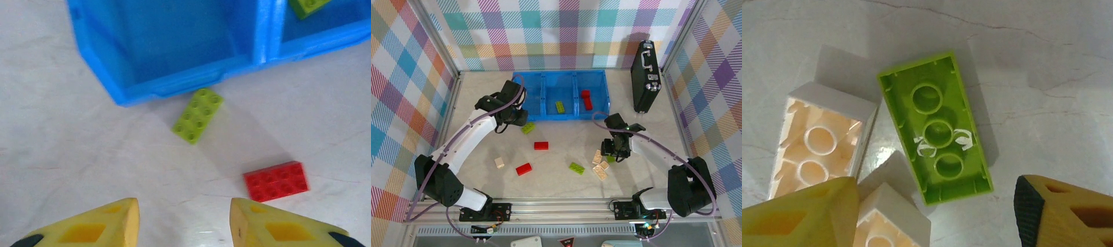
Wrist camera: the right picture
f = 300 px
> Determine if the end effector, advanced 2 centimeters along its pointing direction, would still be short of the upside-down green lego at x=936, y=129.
Yes.
